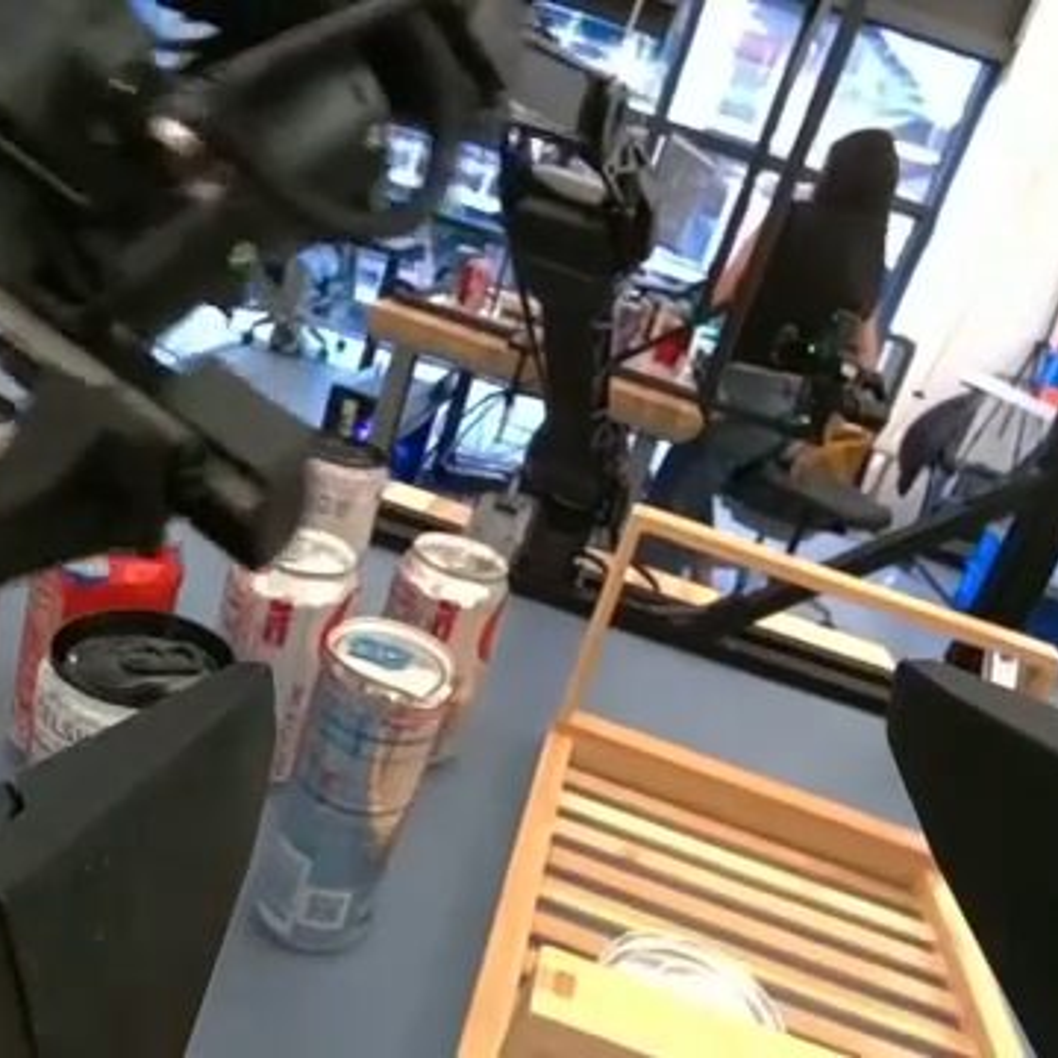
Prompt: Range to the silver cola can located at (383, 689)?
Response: 35.7 cm

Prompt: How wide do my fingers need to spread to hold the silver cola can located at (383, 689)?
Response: 4.7 cm

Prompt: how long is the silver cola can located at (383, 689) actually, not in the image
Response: 13.9 cm

